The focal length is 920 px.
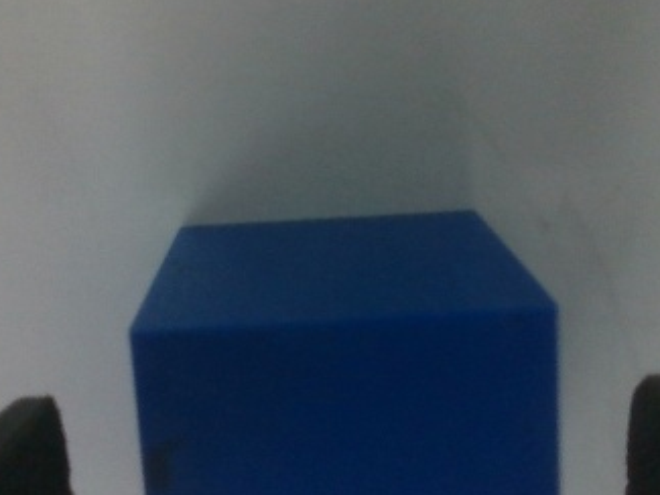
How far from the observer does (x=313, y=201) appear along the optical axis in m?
0.153

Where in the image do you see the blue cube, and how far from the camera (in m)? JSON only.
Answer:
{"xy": [348, 325], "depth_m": 0.106}

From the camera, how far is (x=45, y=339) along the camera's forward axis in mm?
154

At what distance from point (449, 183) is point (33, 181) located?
0.068 m

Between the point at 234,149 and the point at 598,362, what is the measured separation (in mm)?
73

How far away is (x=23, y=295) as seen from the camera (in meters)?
0.152

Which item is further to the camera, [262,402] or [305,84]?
[305,84]

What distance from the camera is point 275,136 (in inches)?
5.90

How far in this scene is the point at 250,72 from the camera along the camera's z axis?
0.483 ft

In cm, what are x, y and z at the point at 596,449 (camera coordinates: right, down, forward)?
(4.8, 3.6, 16.6)

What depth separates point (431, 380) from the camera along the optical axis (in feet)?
0.352

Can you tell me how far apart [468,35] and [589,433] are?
7.4 centimetres

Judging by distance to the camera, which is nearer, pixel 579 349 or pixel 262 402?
pixel 262 402

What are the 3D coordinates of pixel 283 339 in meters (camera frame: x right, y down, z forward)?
(-0.005, 0.011, 0.105)

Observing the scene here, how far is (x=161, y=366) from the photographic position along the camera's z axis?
105 millimetres

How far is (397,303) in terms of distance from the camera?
111 mm

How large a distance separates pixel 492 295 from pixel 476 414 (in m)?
0.016
